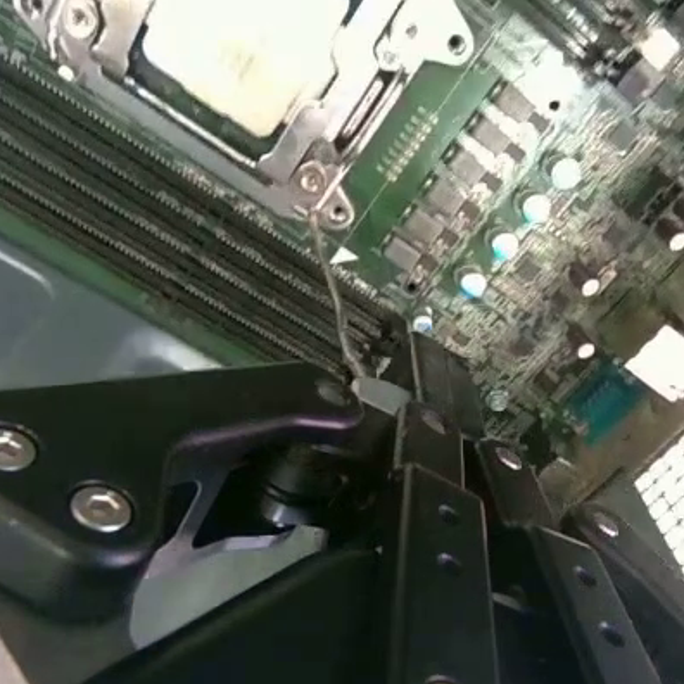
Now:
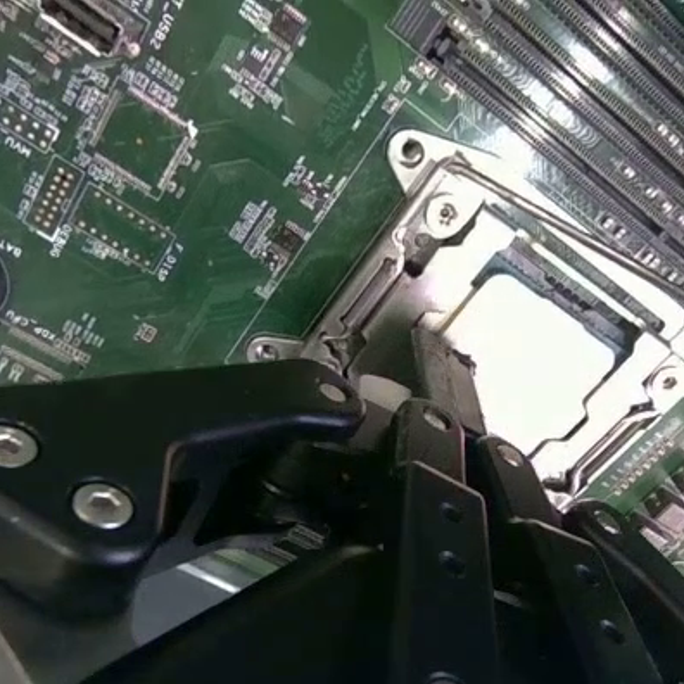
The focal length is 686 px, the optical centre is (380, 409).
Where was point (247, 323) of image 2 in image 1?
out of view
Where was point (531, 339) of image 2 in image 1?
out of view
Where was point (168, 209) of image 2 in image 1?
out of view
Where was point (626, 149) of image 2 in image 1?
out of view
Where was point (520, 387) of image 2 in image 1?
[266, 31]
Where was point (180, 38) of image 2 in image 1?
out of view
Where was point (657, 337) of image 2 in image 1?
out of view
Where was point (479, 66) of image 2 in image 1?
out of view
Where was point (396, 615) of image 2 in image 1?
on the gripper
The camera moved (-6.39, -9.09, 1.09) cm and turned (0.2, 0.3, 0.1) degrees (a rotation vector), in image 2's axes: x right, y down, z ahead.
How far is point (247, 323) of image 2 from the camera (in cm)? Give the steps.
Same point in image 1: out of view, so can't triangulate
Estimated depth ≈ 16.0 cm
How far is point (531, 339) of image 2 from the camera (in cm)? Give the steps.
Same point in image 1: out of view, so can't triangulate
Estimated depth ≈ 15.7 cm
